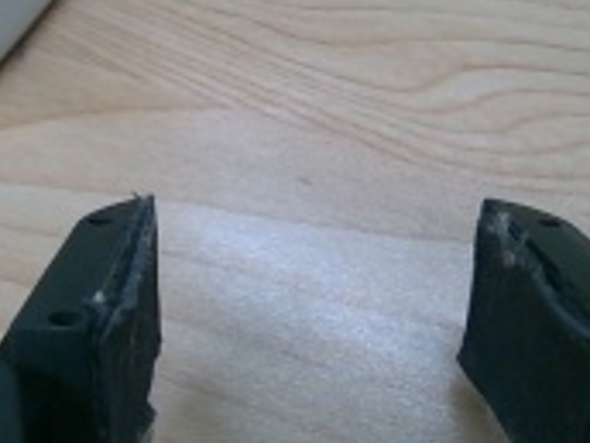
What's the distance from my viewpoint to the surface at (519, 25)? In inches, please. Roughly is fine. 6 in.
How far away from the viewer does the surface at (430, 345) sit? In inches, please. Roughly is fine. 5 in.
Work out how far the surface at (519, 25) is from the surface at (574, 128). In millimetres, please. 27 mm.
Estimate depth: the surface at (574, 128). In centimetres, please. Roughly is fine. 13 cm.
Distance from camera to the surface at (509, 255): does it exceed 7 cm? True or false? True.
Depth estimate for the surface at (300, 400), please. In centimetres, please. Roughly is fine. 11 cm.
